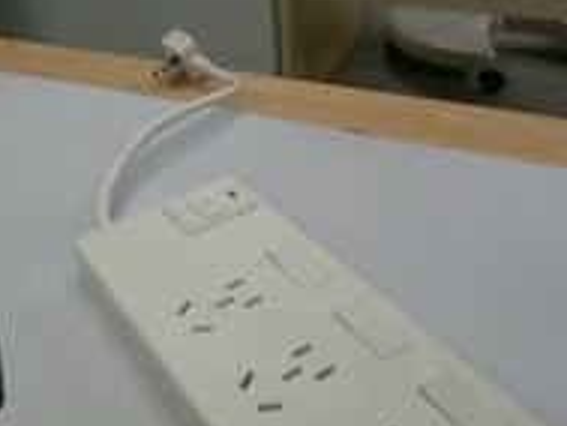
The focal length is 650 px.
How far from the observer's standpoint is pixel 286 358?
0.741 feet

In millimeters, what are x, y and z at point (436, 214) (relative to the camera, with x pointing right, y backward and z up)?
(76, -331, -1)

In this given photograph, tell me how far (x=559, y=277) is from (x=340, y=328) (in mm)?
116

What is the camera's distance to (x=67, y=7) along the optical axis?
168.8cm

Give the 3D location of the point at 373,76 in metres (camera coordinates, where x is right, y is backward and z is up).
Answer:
(0.254, -1.901, 0.389)

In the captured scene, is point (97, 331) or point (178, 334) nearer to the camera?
point (178, 334)

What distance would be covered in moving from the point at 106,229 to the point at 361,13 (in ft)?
6.250

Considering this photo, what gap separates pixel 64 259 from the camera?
312 millimetres

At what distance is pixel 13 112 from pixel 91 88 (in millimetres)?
57

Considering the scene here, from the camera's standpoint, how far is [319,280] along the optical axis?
0.257 m

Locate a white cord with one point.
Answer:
[130,148]

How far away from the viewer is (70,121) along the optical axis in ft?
1.396

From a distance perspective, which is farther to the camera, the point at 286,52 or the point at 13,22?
the point at 13,22

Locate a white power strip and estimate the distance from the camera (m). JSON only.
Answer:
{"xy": [331, 400], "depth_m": 0.211}

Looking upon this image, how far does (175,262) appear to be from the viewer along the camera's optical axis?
0.884 feet

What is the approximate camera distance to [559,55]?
2.001 meters

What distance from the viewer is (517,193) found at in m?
0.344

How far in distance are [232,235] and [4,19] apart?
1.757m

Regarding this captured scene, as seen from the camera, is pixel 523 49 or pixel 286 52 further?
pixel 523 49
